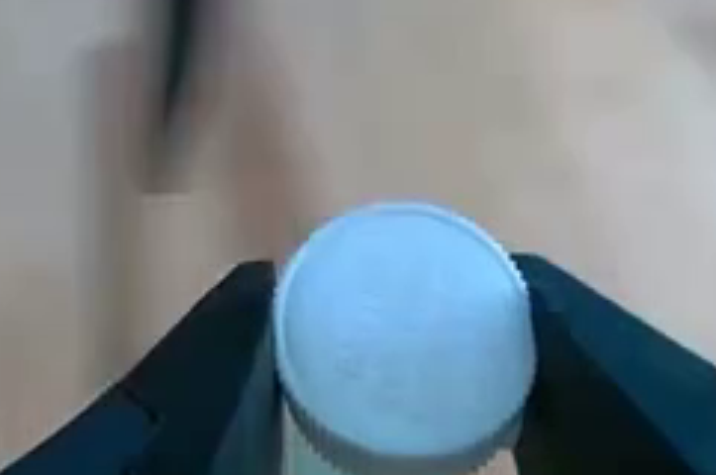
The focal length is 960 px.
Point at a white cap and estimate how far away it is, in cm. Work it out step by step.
Location: (399, 301)
Opposite edges: (277, 344), (533, 344)
Apparent size = 533 - 277 = 256 px
Physical size: about 2.3 cm
Distance from the camera = focal length * physical size / apparent size = 960 * 2.3 / 256 = 8.6 cm
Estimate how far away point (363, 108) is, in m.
0.43
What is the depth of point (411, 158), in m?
0.42
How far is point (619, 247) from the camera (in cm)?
41.2
